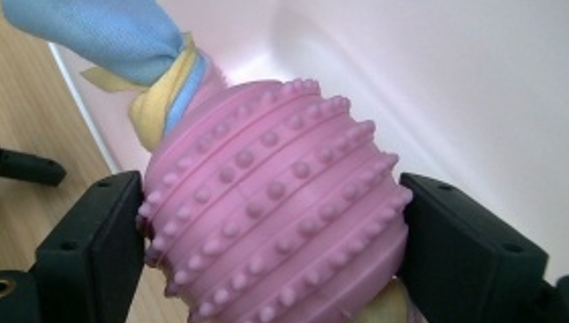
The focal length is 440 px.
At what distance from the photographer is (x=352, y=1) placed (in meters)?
0.290

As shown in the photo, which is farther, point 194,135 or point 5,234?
point 5,234

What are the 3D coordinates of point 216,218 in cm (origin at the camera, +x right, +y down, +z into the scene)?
(-1.2, 1.0, 7.6)

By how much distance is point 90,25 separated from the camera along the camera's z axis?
0.084 meters

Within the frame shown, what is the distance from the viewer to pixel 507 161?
245 mm

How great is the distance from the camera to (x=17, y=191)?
0.284 meters

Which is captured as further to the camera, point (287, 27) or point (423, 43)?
point (287, 27)

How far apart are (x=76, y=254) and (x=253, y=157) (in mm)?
33

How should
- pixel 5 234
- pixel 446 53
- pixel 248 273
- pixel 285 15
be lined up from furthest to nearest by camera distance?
pixel 285 15 > pixel 5 234 > pixel 446 53 > pixel 248 273

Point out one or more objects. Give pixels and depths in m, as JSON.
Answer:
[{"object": "pink studded rubber ball", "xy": [275, 212], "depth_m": 0.075}]

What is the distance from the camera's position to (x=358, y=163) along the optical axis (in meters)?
0.083

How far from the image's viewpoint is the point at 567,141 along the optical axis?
21.1 centimetres

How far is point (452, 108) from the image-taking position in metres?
0.264

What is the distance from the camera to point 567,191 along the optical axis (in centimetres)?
21.9

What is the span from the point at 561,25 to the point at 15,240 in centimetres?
31.4

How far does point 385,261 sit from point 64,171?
9.85 inches

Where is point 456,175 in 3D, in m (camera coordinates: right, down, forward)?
(0.102, 0.009, 0.280)

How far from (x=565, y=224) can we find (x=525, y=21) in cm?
9.7
